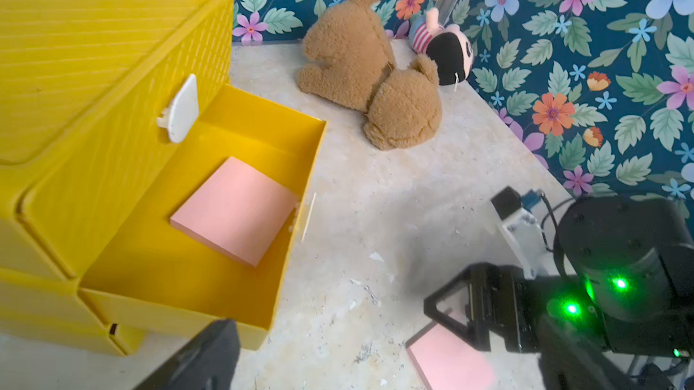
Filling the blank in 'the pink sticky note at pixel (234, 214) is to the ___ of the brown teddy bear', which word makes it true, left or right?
left
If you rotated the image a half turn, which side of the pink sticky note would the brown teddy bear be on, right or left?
left
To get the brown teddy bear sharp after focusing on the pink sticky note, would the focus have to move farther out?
yes
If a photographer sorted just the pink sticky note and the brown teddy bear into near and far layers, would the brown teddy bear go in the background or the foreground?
the background
